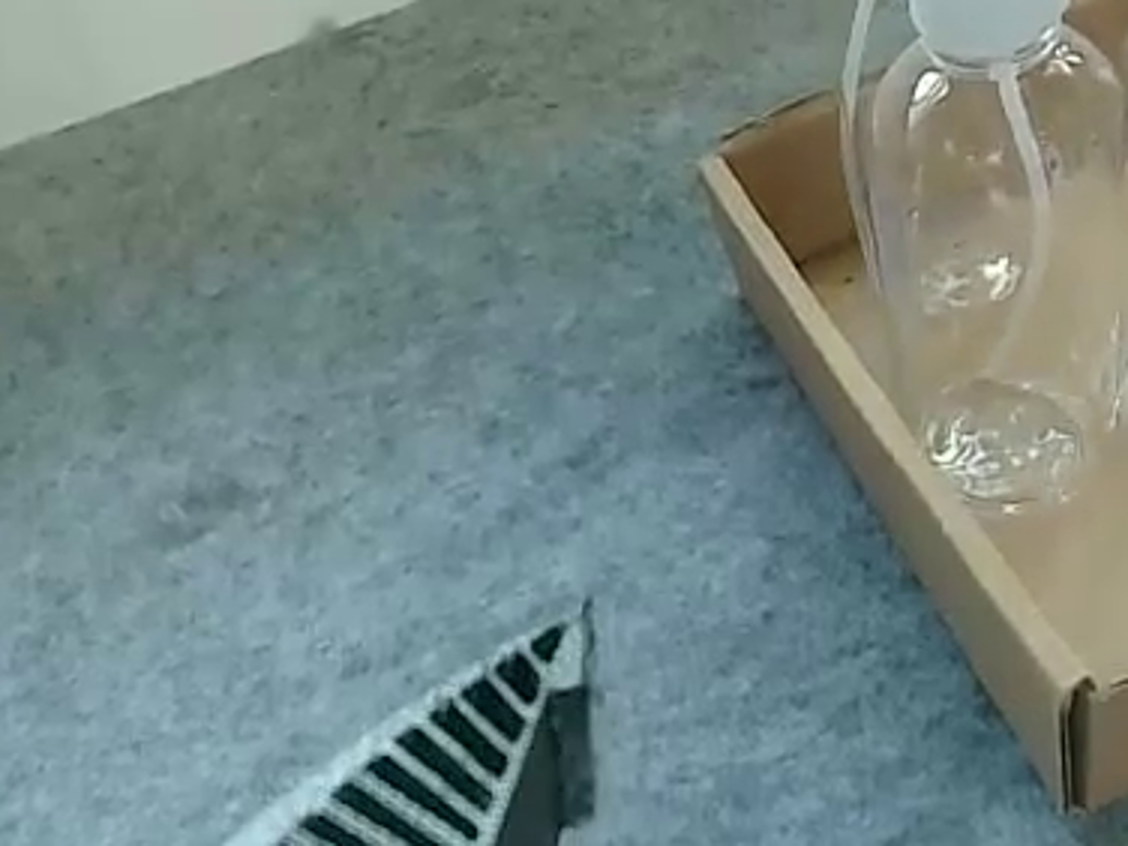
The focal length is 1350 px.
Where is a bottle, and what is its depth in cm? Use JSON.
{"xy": [1000, 112], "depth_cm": 19.4}
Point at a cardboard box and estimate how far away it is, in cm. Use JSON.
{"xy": [1126, 622], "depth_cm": 24.2}
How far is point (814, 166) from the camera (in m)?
0.298
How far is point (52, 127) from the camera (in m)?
0.456
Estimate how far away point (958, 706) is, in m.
0.240
